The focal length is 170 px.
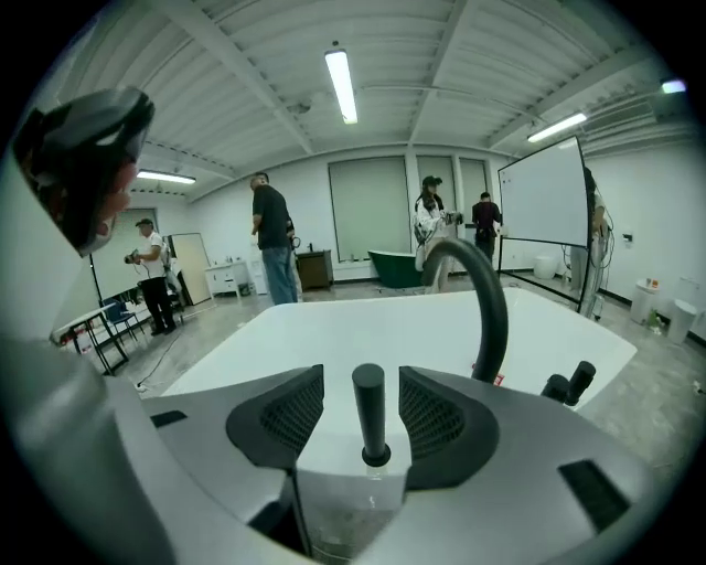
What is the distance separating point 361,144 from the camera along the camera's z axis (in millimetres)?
3504

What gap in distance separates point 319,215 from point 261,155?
2279mm

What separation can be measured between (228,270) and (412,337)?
17.936 ft

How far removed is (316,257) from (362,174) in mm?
2501

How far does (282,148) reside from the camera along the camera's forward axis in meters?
3.368

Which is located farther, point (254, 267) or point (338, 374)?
point (254, 267)

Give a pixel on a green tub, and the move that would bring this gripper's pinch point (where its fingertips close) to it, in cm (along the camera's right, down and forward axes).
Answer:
(397,266), offset (94.3, -36.6, 338.2)

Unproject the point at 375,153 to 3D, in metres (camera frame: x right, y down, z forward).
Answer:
(0.568, -3.321, 3.723)

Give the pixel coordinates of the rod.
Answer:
[368,407]

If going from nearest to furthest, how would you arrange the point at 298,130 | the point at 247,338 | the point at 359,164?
the point at 247,338 → the point at 298,130 → the point at 359,164

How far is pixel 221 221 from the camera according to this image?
4.235m

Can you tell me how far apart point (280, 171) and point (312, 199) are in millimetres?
1271

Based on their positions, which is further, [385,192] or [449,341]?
[385,192]

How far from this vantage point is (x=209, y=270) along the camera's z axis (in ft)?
14.371

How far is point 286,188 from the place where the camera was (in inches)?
159.13

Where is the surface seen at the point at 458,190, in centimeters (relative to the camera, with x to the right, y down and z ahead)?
(284.1, -247.1, 378.0)

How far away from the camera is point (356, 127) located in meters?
3.022

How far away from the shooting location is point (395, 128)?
10.162ft

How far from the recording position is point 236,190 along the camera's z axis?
3985mm

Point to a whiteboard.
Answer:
[543,199]
